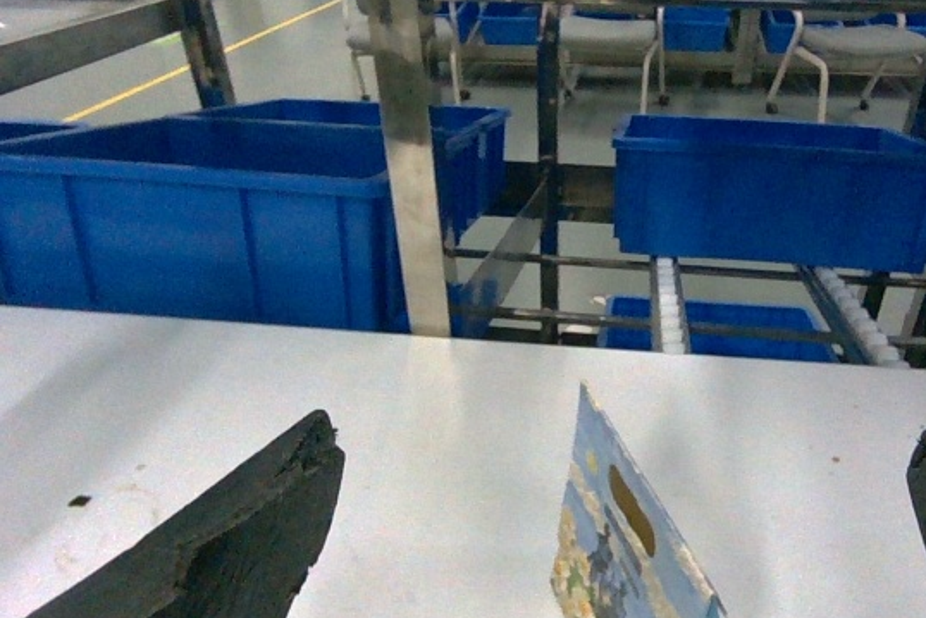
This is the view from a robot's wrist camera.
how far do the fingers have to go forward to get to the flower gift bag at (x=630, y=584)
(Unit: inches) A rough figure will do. Approximately 5in.
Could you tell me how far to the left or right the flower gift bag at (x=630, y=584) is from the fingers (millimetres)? 19mm right, roughly.
